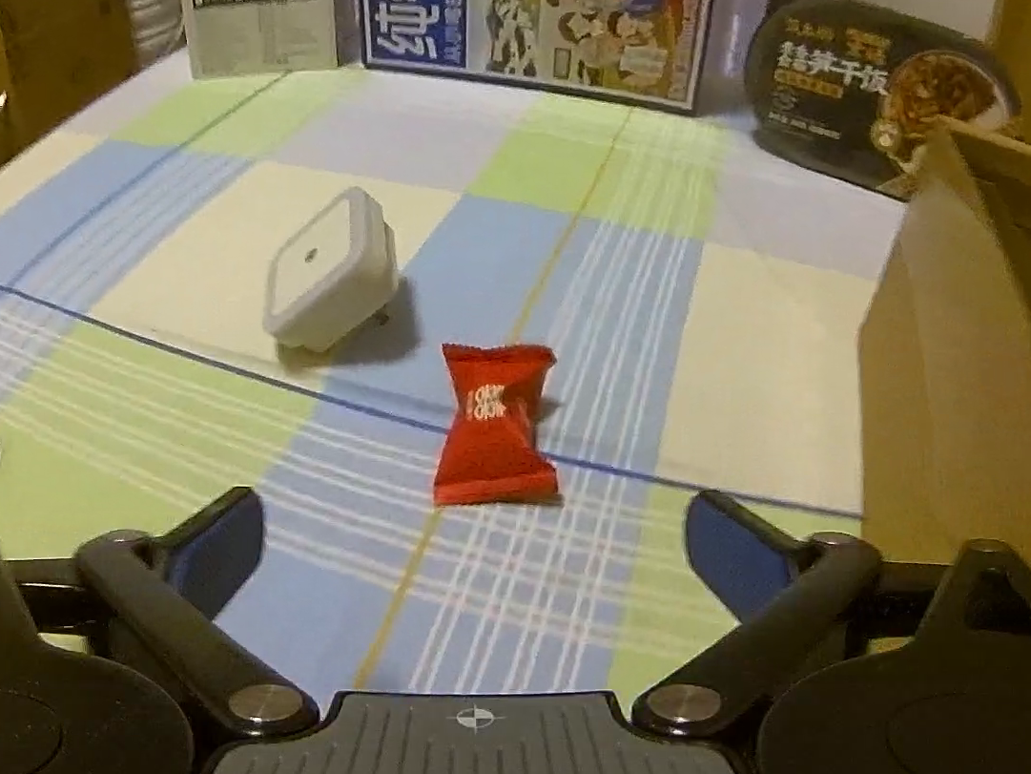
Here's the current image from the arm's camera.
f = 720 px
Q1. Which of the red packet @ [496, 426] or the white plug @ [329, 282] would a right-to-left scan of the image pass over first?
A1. the red packet

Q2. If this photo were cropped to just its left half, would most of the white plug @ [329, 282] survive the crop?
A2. yes

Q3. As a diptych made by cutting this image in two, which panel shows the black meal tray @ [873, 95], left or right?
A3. right

